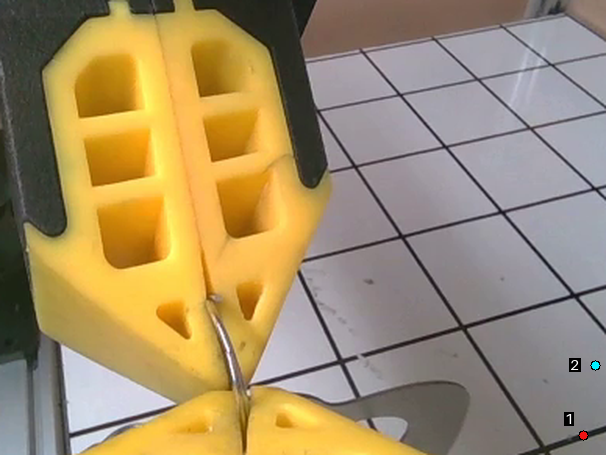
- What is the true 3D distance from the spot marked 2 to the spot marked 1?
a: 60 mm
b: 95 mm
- a
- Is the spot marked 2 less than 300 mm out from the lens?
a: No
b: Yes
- a
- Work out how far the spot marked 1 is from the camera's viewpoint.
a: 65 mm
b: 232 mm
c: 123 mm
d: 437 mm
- d
